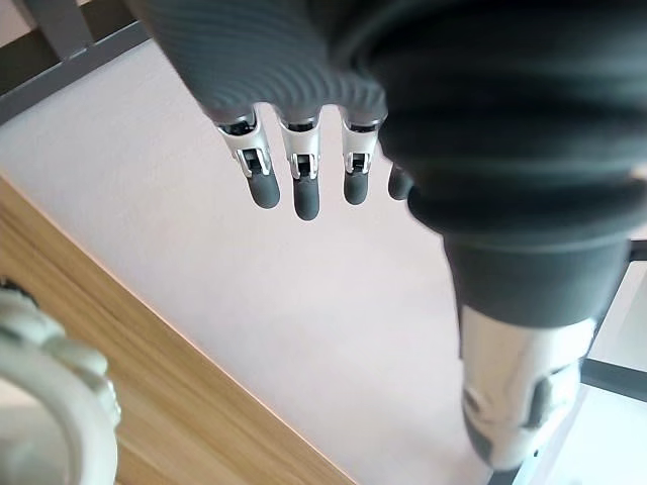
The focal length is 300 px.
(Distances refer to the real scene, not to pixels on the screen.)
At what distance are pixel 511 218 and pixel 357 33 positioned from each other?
0.04 metres

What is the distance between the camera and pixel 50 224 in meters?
0.15

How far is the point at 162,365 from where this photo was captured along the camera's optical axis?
0.16 m

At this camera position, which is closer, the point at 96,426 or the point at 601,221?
the point at 601,221

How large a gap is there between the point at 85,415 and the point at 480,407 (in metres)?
0.11

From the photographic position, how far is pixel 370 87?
2.72 inches

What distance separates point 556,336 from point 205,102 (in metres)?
0.10

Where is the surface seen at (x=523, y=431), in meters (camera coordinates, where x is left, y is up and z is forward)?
(-0.047, -0.044, 0.074)

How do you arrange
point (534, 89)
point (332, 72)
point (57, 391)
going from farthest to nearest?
point (57, 391) > point (332, 72) > point (534, 89)

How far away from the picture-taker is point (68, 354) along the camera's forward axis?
0.11m

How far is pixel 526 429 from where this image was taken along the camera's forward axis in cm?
7.4

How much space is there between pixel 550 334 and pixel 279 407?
20.8cm

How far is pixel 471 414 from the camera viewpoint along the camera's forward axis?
0.08m

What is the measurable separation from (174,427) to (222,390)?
2.7 cm

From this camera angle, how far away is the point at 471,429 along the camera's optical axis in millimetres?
83

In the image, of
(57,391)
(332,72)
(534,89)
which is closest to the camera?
(534,89)

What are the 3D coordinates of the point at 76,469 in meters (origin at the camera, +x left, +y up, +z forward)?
(0.071, -0.061, 0.084)

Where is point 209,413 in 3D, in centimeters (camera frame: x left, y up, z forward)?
(6.5, -8.8, 16.5)

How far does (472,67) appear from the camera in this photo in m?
0.04

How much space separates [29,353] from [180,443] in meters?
0.09

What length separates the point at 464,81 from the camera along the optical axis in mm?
45

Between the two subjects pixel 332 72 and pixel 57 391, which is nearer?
pixel 332 72

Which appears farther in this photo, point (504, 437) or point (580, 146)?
point (504, 437)
